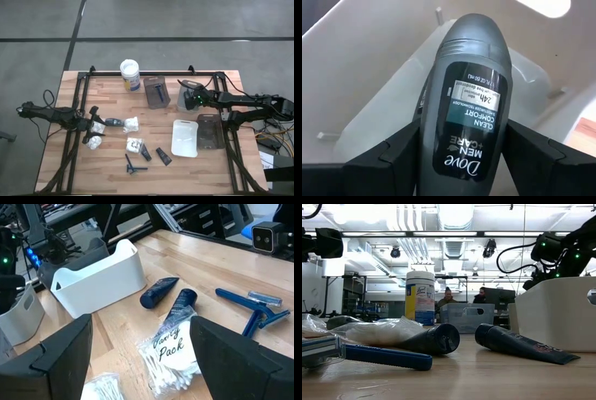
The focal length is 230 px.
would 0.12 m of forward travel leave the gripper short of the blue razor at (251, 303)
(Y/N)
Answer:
Y.
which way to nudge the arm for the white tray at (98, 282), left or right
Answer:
Left.
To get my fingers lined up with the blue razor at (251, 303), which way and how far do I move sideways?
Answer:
0.157 m right.
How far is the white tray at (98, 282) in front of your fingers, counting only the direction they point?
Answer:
About 0.306 m.
